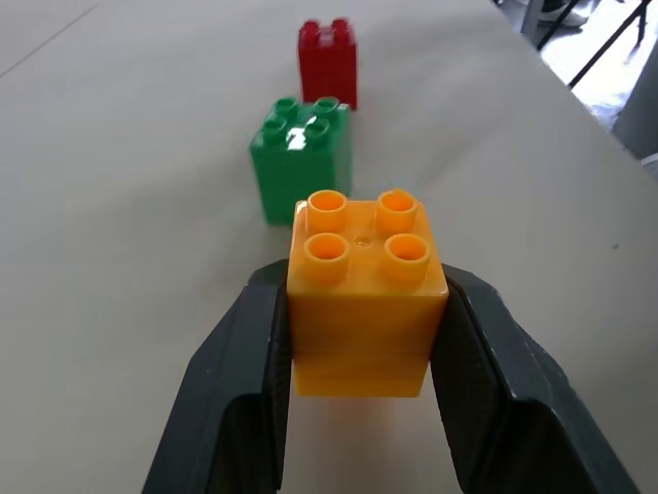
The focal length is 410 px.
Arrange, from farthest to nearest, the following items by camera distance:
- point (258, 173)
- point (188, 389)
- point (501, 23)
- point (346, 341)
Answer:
point (501, 23) → point (258, 173) → point (346, 341) → point (188, 389)

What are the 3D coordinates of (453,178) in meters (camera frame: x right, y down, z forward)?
(0.058, -0.032, 0.187)

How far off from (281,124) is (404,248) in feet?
0.307

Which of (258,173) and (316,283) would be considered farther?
(258,173)

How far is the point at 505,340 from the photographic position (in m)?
0.066

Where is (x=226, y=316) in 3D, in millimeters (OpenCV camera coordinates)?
(-18, 12, 72)

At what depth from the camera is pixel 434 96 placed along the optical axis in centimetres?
24.6

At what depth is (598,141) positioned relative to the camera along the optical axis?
0.201 meters

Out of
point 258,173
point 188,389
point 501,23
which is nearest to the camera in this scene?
point 188,389

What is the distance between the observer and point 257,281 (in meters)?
0.083

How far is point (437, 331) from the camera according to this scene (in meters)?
0.085

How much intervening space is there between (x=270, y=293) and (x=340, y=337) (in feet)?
0.061

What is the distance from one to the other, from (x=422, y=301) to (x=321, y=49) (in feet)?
0.580

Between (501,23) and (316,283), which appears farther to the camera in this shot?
(501,23)

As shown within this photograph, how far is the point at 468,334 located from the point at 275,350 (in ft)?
0.108

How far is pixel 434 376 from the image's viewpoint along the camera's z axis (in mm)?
87

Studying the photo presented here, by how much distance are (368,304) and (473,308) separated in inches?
0.76

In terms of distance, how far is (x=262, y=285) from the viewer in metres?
0.080

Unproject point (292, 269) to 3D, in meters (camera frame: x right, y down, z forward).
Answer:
(-0.007, 0.004, 0.083)

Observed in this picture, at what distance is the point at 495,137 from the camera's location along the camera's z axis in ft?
0.685

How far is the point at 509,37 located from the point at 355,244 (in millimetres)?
297

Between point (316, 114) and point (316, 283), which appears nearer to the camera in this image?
point (316, 283)

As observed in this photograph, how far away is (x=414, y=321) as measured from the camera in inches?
3.20
